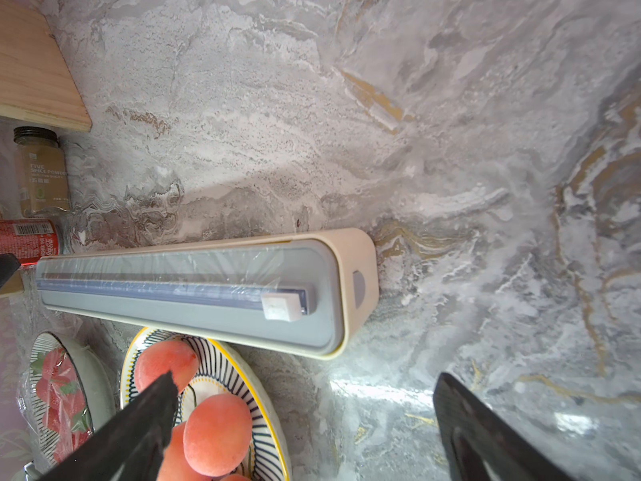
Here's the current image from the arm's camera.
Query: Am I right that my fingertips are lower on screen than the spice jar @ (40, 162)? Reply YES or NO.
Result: YES.
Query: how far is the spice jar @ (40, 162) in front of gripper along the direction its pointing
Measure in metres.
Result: 0.288 metres.
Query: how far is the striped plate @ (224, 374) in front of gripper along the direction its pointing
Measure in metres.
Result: 0.094 metres.
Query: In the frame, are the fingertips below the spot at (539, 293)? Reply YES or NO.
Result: YES.
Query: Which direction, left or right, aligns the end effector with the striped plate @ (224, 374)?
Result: Left.
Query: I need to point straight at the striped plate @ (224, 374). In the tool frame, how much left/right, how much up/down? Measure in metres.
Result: Left: 0.067 metres / down: 0.114 metres.
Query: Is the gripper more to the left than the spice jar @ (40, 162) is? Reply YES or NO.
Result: NO.
